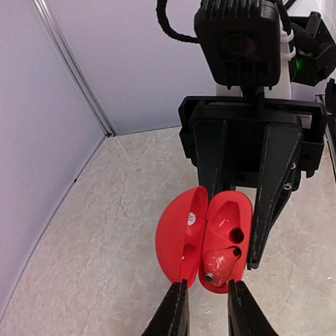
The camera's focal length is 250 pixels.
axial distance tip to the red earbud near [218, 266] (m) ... 0.01
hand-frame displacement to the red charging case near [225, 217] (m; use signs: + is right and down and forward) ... [+0.01, -0.02, +0.03]
